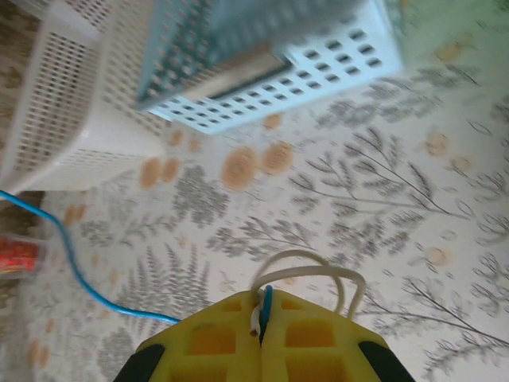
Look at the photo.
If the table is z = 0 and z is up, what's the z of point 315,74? Its height is 1.4 in.
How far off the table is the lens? The camera is at 7.9 in.
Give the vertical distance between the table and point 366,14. It's 2.6 in up.
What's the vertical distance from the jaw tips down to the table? I'd estimate 4.7 in.
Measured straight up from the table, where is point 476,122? Its height is 0.0 in.
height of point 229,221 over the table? Its height is 0.0 in.
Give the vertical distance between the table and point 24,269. It's 0.9 in up.
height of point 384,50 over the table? It's 1.2 in up.
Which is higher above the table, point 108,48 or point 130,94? Point 108,48 is higher.
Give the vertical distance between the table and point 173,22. Its height is 2.5 in.
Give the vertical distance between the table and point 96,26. It's 1.7 in up.
